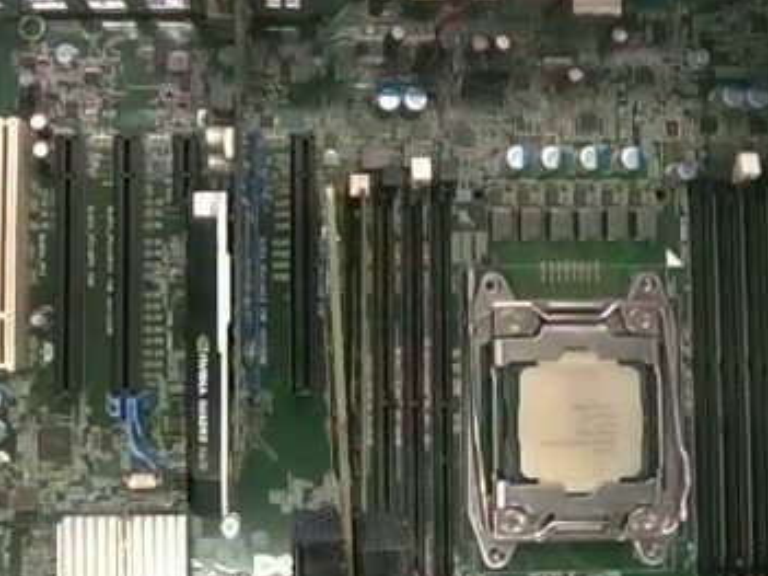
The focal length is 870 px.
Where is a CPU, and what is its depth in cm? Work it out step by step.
Position in the image: (574, 415)
Edges: (580, 353), (580, 491)
Span in pixels = 491 - 353 = 138 px
Actual span ≈ 4.8 cm
Distance from the camera = focal length * actual span / span in pixels = 870 * 4.8 / 138 = 30.3 cm
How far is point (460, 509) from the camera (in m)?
0.303
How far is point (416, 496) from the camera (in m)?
0.300
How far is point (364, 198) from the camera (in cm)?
29.1
